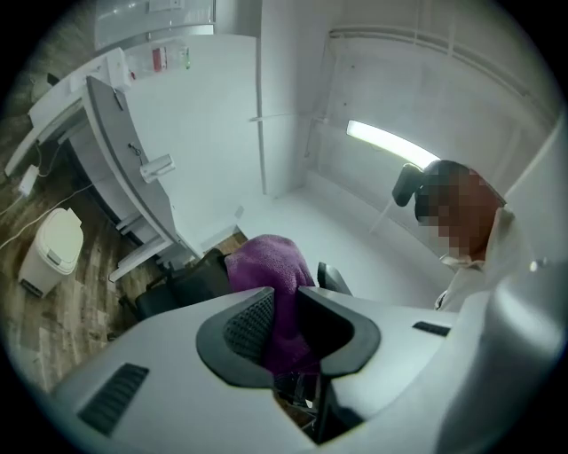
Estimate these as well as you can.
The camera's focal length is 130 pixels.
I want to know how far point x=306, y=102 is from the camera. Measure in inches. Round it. approx. 66in
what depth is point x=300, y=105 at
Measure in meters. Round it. approx. 1.64m
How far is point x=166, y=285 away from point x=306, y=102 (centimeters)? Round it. approx. 284cm
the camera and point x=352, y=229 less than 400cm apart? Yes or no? yes
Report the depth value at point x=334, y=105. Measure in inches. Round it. approx. 67in
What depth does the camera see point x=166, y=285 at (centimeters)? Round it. approx. 80cm
